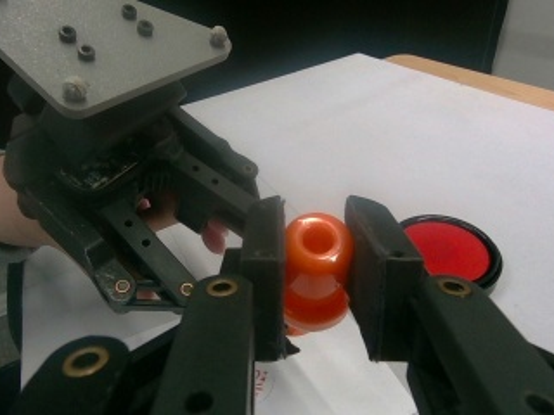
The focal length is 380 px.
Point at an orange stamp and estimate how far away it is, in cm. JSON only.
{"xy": [317, 260], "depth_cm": 9.3}
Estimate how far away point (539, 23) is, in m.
1.41
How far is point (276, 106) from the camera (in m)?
0.47
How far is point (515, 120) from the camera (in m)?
0.38
